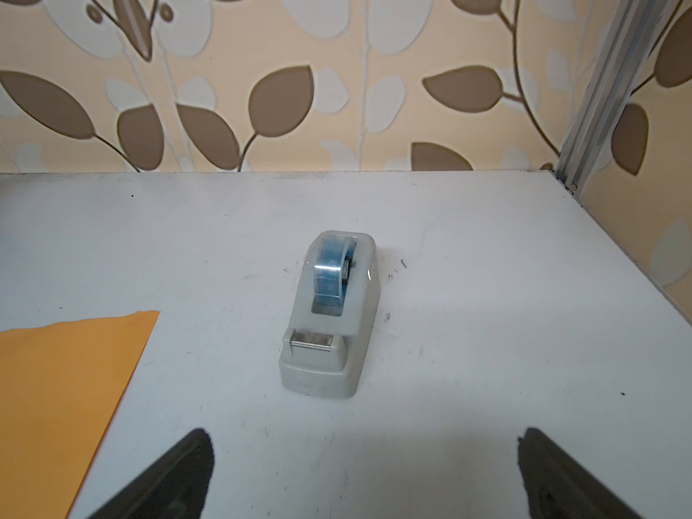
The Euclidean distance from the gripper fingertips to the paper at (7,407) is 26.2 centimetres.
From the hand's current position, the grey-white tape dispenser at (328,316) is to the left.
Depth-wise, along the approach, the grey-white tape dispenser at (328,316) lies in front of the fingers by 11.7 centimetres.
